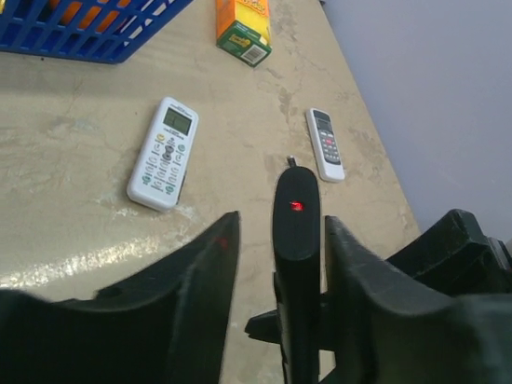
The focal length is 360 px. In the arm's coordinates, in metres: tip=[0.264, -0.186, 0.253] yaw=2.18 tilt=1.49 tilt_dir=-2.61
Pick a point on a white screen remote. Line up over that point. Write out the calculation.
White screen remote: pixel (155, 184)
Where the gripper would land: (86, 320)
Error right in the image: about 0.018 m
Error up in the image: about 0.125 m
Image right, in the arm's axes = (cos(yaw), sin(yaw)) = (cos(2.18), sin(2.18)) = (-0.572, 0.820)
Image up, in the arm's axes = (-sin(yaw), cos(yaw)) = (-0.820, -0.572)
Move = error right * image right + error up * image up = 0.018 * (-0.572, 0.820) + 0.125 * (-0.820, -0.572) = (-0.113, -0.057) m
New position = tip + move = (0.264, -0.186) + (-0.113, -0.057) = (0.151, -0.243) m
Distance to move = sqrt((-0.113)^2 + (-0.057)^2) = 0.127 m
Lined up before moving (within 0.02 m)? 0.127 >= 0.02, so no
